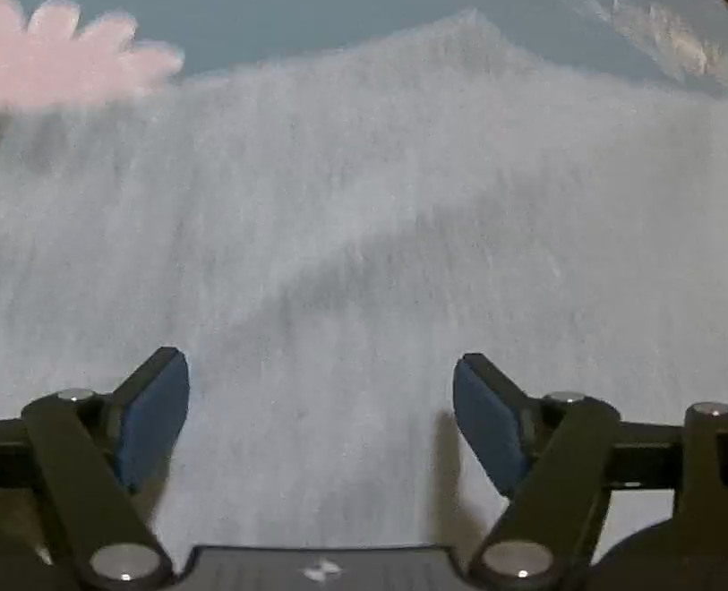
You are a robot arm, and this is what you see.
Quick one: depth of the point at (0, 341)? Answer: 14.4 cm
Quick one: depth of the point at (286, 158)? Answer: 21.6 cm
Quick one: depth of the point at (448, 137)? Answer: 25.6 cm
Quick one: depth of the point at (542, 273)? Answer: 23.5 cm
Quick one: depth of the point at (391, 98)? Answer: 25.6 cm
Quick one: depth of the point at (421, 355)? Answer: 19.4 cm
